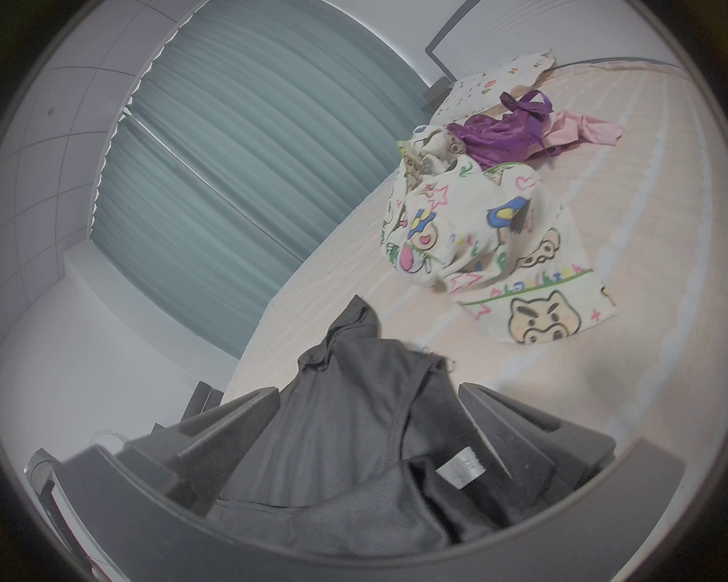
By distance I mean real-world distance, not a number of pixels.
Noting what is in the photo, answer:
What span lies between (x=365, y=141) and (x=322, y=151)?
320 millimetres

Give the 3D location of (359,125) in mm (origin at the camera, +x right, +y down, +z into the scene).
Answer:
(-27, -1183, 1150)

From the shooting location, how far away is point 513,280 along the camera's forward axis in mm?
119

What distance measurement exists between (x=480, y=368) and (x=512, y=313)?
48 mm

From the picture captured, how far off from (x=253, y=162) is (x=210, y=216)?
23.57 inches

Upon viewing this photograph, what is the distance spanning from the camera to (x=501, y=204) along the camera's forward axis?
122mm

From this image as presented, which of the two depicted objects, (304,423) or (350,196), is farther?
(350,196)

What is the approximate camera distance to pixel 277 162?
1211 millimetres

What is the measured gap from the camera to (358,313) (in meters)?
0.291

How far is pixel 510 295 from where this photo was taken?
116 millimetres

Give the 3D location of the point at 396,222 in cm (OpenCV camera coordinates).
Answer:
(4.5, -9.5, 26.1)

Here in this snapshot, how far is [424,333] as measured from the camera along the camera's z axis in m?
0.194

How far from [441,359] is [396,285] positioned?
149 mm

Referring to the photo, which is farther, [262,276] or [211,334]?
[211,334]

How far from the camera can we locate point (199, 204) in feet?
4.118

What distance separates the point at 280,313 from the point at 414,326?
2.396ft

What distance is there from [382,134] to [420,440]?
1.658 metres

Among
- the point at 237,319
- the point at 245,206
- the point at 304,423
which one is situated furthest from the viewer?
the point at 237,319

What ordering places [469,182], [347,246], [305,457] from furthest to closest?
[347,246] > [305,457] > [469,182]

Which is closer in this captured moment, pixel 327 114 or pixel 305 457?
pixel 305 457

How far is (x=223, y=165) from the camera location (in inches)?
44.91

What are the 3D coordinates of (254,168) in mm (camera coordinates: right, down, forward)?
(-813, -918, 1205)

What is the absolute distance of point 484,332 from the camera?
5.73 inches
